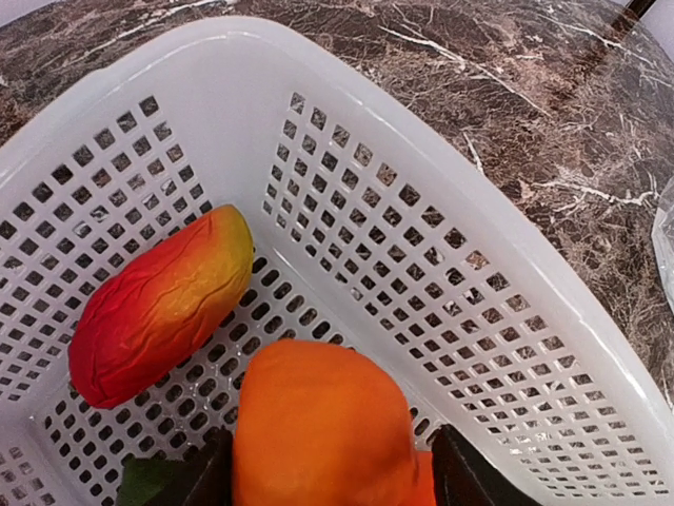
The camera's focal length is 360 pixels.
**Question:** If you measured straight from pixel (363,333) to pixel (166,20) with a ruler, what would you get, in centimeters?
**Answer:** It's about 29.8 cm.

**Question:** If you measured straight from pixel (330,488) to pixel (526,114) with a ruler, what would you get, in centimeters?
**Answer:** It's about 30.4 cm.

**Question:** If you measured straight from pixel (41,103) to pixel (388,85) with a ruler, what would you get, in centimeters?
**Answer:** It's about 28.0 cm.

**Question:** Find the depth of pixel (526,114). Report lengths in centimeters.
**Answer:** Around 25.9 cm.

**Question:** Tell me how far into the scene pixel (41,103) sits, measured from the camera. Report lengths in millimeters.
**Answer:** Its depth is about 212 mm.

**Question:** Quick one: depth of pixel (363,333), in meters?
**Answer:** Estimated at 0.182 m.

